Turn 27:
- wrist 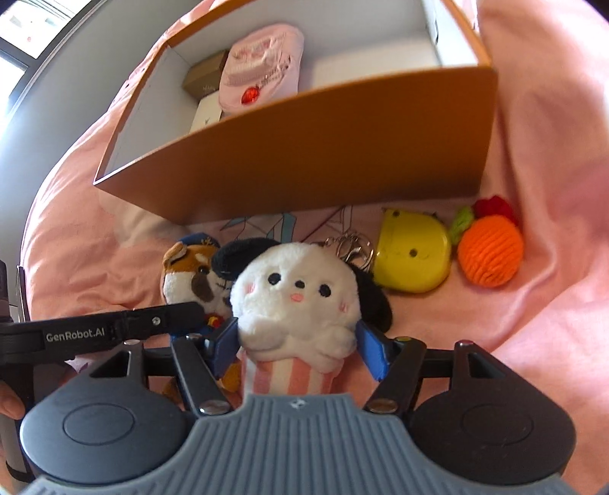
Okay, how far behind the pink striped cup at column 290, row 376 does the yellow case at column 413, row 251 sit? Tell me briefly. Around 6.3 cm deeper.
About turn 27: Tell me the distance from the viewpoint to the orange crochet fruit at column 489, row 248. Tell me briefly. Roughly 13.3 cm.
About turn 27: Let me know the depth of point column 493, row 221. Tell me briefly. Approximately 13.6 cm.
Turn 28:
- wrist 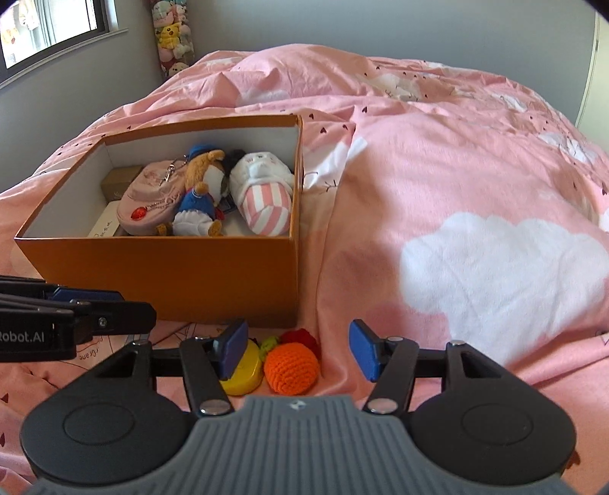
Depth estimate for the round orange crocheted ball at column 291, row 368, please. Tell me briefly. 20.4 cm, roughly.
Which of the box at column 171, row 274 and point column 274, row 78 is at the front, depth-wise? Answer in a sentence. That's the box at column 171, row 274.
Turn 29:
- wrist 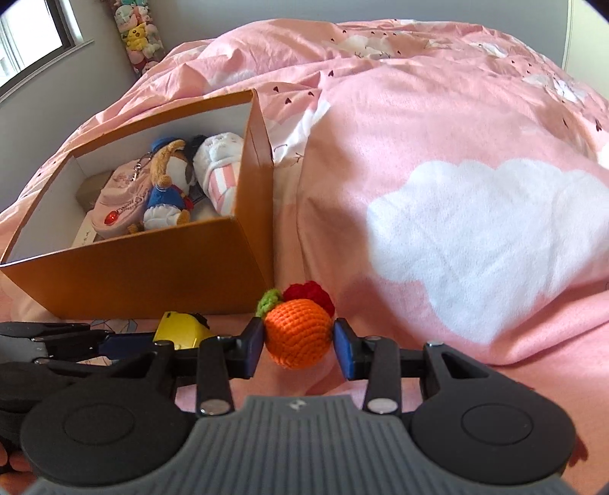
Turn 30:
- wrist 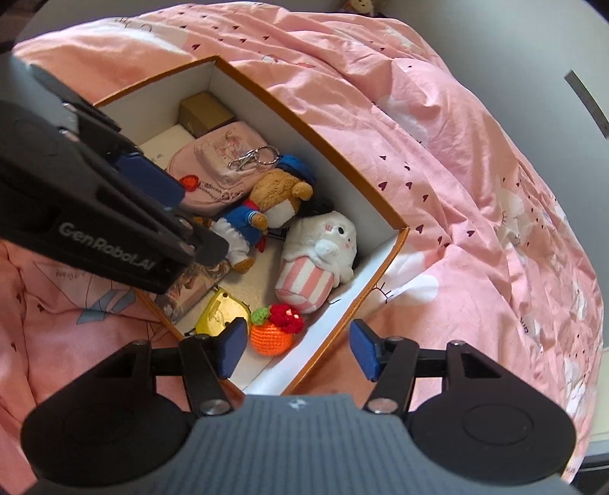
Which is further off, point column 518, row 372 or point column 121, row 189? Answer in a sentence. The farther one is point column 518, row 372.
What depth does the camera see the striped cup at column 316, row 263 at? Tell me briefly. Maybe 27.5 cm.
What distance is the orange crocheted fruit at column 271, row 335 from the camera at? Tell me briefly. Depth: 25.9 cm.
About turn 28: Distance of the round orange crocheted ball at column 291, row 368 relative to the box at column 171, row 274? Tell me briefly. Approximately 11.4 cm.
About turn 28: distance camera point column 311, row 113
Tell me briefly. Maybe 45.6 cm.
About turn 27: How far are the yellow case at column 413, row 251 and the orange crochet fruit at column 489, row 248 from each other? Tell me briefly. Best guess: 5.0 cm.
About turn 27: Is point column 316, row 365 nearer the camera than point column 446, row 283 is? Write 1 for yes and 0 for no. 1
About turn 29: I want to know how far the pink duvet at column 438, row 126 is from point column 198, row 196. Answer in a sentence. The distance is about 27.8 cm.
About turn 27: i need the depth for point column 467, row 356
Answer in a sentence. The depth is 7.4 cm.
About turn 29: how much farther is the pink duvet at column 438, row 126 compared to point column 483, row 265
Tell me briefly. by 5.7 cm
